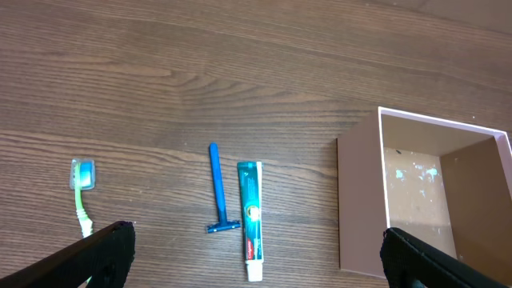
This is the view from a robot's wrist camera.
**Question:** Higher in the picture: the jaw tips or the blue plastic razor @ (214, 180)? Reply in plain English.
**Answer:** In the picture, the blue plastic razor @ (214, 180) appears higher than the jaw tips.

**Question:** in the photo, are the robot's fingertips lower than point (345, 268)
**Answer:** No.

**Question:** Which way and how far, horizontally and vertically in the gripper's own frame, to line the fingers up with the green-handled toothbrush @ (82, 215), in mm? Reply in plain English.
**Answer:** The alignment correction needed for the green-handled toothbrush @ (82, 215) in the gripper's own frame is 195 mm to the left and 126 mm down.

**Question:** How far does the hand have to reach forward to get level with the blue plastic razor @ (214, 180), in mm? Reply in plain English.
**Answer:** To be level with the blue plastic razor @ (214, 180), the gripper must still advance 204 mm.

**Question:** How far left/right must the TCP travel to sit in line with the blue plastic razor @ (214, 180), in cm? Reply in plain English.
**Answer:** Lining my fingers up with the blue plastic razor @ (214, 180) takes a sideways move of 5 cm to the left.

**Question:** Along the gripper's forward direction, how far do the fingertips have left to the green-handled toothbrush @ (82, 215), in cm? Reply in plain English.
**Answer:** Along the gripper's pointing direction, the green-handled toothbrush @ (82, 215) lies ahead of the fingertips by 15 cm.

